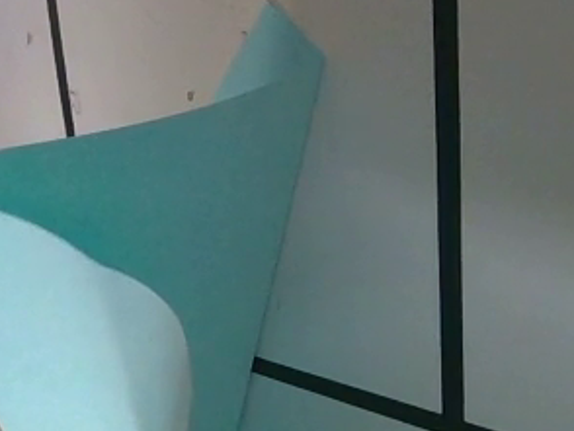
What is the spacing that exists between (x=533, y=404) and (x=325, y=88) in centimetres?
6.1

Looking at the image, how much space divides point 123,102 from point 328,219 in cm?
5.8

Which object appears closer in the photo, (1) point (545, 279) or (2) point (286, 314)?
(1) point (545, 279)

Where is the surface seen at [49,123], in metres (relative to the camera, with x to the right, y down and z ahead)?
(-0.061, -0.024, 0.192)

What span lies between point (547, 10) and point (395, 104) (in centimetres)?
2.7

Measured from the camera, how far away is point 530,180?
11.8 centimetres

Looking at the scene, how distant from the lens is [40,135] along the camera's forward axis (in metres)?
0.20

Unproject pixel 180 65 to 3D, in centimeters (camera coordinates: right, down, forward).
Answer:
(-2.2, -3.1, 15.7)

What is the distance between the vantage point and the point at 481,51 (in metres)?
0.12

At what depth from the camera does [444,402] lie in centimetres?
13.6

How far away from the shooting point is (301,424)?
0.525 ft

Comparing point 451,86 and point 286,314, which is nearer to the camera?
point 451,86

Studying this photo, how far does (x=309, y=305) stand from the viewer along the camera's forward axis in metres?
0.15

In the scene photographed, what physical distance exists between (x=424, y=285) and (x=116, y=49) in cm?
8.4

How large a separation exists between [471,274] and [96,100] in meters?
0.10

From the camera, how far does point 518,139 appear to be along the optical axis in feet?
0.39

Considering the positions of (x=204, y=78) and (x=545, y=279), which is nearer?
(x=545, y=279)

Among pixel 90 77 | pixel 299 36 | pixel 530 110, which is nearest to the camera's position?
pixel 530 110

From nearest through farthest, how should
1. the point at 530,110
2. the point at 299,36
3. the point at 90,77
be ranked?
the point at 530,110, the point at 299,36, the point at 90,77

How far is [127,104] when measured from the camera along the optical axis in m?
0.17

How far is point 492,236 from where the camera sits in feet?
0.41

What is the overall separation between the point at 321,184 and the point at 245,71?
1.01 inches

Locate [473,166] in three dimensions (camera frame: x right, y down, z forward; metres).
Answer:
(0.027, -0.007, 0.123)
